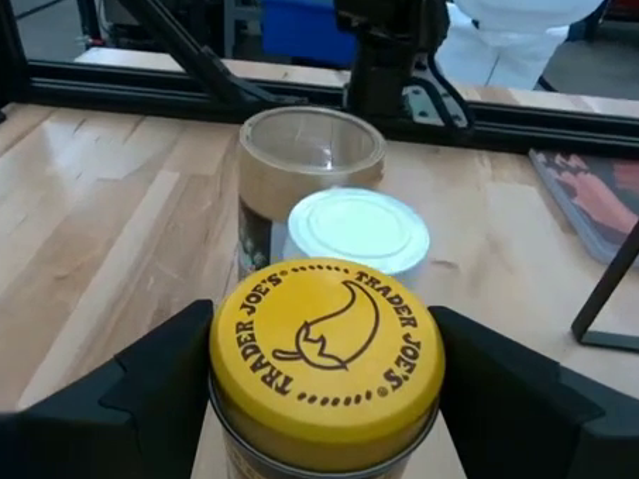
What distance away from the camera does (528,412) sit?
7.1 centimetres

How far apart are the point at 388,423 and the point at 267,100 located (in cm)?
38.5

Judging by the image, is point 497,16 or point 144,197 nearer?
point 144,197

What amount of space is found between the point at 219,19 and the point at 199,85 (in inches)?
82.83

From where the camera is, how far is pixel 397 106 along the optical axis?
1.411ft

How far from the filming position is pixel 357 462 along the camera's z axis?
0.263 ft

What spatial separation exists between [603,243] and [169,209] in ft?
0.989

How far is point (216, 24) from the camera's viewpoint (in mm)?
2294

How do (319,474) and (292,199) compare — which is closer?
(319,474)

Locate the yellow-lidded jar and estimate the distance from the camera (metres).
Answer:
[323,358], 0.086 metres

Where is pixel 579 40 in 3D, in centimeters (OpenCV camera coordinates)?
(203.3, -157.2, 379.5)

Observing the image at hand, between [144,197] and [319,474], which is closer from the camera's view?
[319,474]

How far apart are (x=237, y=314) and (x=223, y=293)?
17.4cm

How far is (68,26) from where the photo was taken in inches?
114.53

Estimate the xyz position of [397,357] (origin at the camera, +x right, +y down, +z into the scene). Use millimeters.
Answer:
(14, 22, 88)

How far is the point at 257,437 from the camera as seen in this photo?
8.1 centimetres

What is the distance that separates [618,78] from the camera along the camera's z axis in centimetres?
312.9

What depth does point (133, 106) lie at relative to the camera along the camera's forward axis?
1.411 ft
